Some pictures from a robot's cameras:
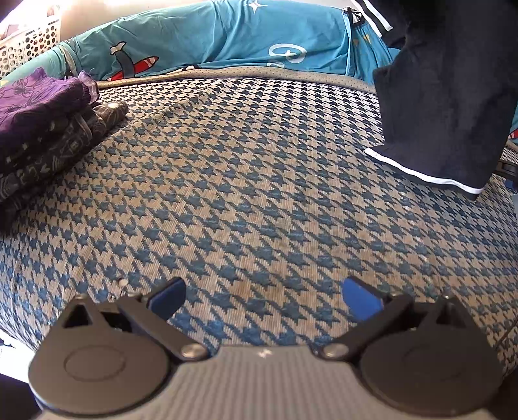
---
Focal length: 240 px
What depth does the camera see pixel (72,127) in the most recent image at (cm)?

21.7

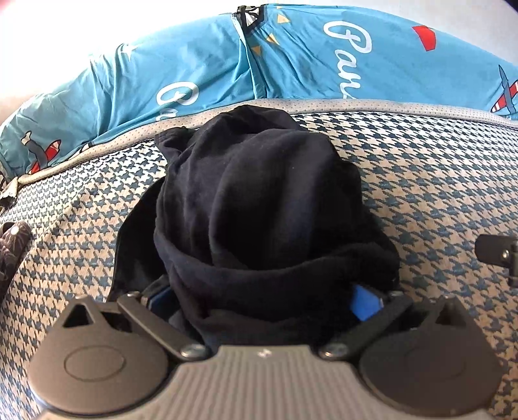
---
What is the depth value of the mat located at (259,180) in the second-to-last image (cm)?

23.7

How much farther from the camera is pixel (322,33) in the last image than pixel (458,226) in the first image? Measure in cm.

6.7

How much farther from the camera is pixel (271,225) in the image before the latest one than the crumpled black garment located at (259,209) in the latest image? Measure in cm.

8.0

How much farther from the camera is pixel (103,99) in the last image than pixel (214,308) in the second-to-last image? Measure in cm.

15.8

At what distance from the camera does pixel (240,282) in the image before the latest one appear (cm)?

16.8

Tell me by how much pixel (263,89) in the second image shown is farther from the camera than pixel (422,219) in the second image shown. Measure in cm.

13.0

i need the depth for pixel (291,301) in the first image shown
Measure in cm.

16.1

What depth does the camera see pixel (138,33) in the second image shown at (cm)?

29.8

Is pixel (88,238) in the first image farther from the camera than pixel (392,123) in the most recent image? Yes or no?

No.

